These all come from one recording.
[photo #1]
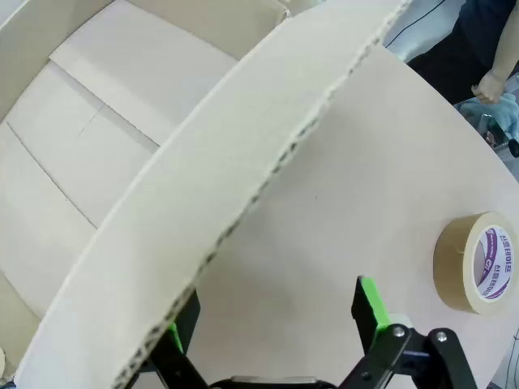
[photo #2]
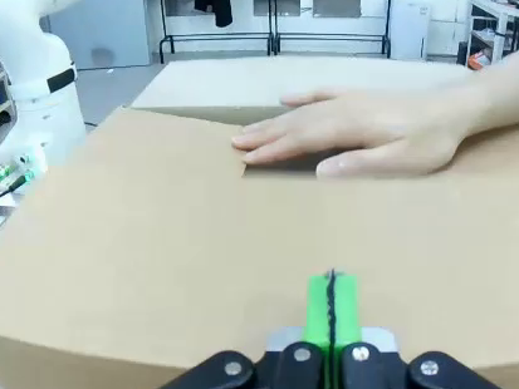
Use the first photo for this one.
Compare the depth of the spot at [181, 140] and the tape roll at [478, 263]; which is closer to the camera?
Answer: The spot at [181, 140]
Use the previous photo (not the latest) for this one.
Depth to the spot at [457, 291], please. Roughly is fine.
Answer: 236mm
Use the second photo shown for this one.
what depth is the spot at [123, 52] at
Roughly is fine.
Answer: 3785mm
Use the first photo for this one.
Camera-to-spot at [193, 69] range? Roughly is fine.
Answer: 276mm
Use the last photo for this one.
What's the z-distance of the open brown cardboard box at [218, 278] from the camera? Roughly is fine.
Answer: 191mm
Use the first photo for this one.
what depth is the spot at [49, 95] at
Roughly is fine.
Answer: 255mm
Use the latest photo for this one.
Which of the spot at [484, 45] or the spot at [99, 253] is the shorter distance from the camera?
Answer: The spot at [99, 253]
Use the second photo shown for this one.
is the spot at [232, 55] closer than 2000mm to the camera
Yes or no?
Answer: No
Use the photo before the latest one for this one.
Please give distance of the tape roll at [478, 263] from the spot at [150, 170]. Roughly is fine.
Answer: 363mm
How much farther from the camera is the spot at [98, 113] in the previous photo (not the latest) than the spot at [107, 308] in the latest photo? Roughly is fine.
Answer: 81mm
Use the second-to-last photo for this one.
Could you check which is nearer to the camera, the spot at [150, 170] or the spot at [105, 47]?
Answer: The spot at [150, 170]
